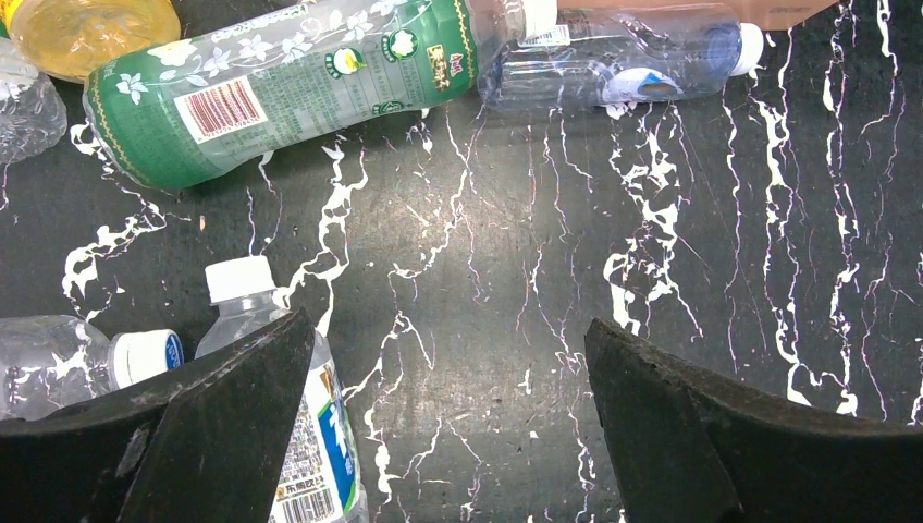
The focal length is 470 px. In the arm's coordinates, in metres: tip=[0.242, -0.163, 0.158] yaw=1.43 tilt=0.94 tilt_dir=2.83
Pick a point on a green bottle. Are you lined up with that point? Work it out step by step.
Green bottle: at (219, 97)
Where the gripper would land if lowered vertically: (398, 308)
Gap right in the image ~ -0.087 m
Gap up in the image ~ 0.096 m
Image right, in the arm's axes = (cos(yaw), sin(yaw)) = (cos(1.43), sin(1.43)) = (0.140, 0.990)
Image up, in the arm's axes = (-sin(yaw), cos(yaw)) = (-0.990, 0.140)
Move = gap right * image right + gap up * image up = -0.087 * (0.140, 0.990) + 0.096 * (-0.990, 0.140) = (-0.107, -0.073) m
New position = tip + move = (0.242, -0.163) + (-0.107, -0.073) = (0.135, -0.236) m
Length of the move = sqrt((-0.107)**2 + (-0.073)**2) = 0.130 m
Lined up (within 0.02 m)? 0.130 >= 0.02, so no
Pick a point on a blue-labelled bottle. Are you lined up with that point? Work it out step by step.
Blue-labelled bottle: at (662, 53)
Where the gripper would land if lowered vertically: (398, 308)
Gap right in the image ~ 0.150 m
Gap up in the image ~ 0.152 m
Image right, in the arm's axes = (cos(yaw), sin(yaw)) = (cos(1.43), sin(1.43)) = (0.140, 0.990)
Image up, in the arm's axes = (-sin(yaw), cos(yaw)) = (-0.990, 0.140)
Move = gap right * image right + gap up * image up = 0.150 * (0.140, 0.990) + 0.152 * (-0.990, 0.140) = (-0.129, 0.170) m
New position = tip + move = (0.242, -0.163) + (-0.129, 0.170) = (0.113, 0.007) m
Length of the move = sqrt((-0.129)**2 + 0.170**2) = 0.213 m
Lined up (within 0.02 m)? 0.213 >= 0.02, so no
